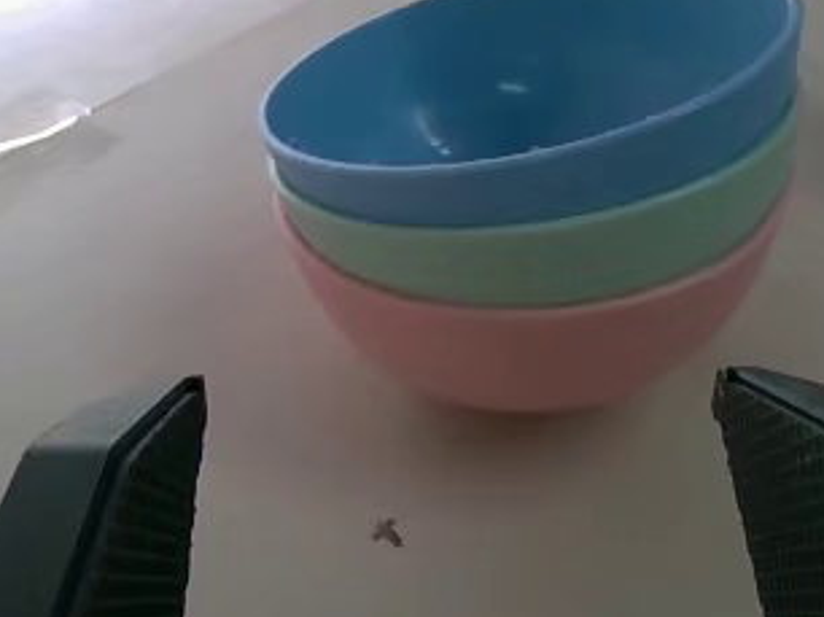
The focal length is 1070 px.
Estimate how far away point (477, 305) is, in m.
0.23
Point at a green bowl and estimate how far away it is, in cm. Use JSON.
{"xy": [669, 235], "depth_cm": 21.7}
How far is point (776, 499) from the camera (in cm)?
9.1
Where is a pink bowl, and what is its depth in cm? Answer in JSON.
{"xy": [566, 356], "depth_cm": 23.1}
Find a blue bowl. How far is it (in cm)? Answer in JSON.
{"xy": [386, 141], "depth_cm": 31.2}
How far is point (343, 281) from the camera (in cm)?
24.2
